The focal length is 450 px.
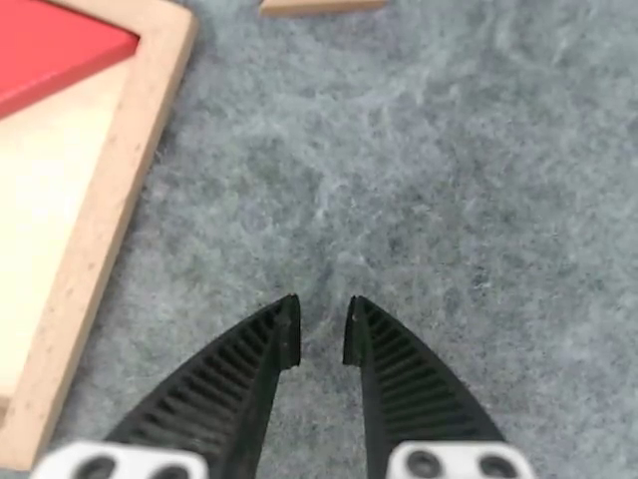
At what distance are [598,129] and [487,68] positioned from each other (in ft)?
0.126

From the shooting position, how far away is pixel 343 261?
0.127 meters

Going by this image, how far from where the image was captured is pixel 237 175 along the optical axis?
4.82 inches

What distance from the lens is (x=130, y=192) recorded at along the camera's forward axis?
0.111 metres

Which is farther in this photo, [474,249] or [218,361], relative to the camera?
[474,249]

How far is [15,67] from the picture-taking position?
106 mm

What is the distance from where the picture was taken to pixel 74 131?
0.378ft

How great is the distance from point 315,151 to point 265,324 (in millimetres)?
48

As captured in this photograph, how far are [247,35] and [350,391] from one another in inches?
4.02

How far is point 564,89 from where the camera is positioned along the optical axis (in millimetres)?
131

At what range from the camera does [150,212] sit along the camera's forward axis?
0.395ft

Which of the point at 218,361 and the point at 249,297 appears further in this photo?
the point at 249,297

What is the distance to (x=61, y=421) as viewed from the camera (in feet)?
0.402

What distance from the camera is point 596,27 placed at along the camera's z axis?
13.0 centimetres

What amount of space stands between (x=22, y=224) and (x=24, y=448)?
0.183 ft

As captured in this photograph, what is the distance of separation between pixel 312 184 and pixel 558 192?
2.86 inches

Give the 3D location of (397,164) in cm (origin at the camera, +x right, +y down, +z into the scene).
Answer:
(2.3, -1.9, 12.7)

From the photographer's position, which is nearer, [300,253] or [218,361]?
[218,361]

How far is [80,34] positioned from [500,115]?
11.1cm

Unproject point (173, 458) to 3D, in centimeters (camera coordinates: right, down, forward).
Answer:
(-2.3, 3.6, 7.3)

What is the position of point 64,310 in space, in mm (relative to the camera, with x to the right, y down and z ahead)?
(-61, 19, 111)
